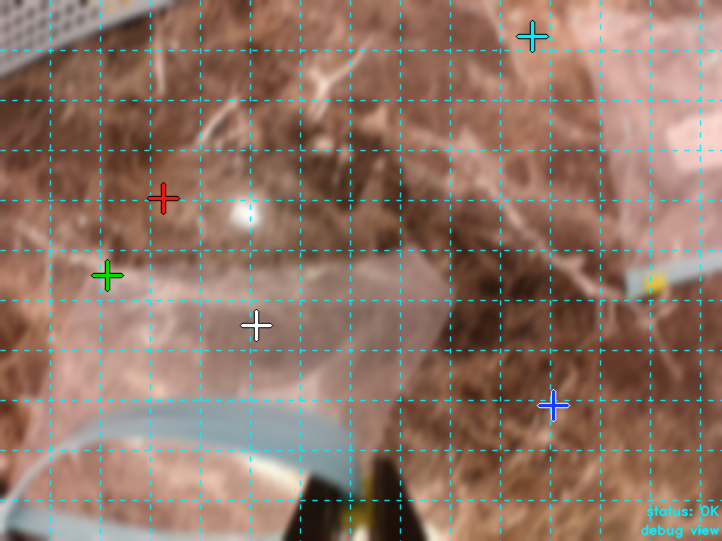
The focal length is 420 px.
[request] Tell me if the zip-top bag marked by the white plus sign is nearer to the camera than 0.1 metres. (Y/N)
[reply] N
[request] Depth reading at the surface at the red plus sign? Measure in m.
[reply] 0.230
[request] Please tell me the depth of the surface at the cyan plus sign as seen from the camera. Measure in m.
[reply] 0.228
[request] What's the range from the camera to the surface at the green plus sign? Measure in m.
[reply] 0.226
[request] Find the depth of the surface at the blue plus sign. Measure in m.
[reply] 0.199
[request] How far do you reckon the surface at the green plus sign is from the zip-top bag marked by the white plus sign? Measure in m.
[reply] 0.107
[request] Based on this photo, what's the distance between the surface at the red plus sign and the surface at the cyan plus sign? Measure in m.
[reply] 0.257
